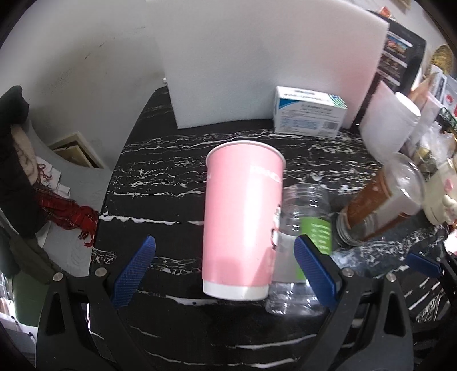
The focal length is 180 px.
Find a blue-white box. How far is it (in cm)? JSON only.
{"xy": [308, 113], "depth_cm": 24.2}
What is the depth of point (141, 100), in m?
0.472
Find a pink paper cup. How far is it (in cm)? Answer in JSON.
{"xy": [243, 217], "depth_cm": 13.9}
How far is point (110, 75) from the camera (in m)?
0.381
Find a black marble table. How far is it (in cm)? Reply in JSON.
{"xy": [160, 168], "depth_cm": 26.4}
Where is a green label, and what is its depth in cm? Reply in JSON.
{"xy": [318, 231], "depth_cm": 13.6}
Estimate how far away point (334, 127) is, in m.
0.252
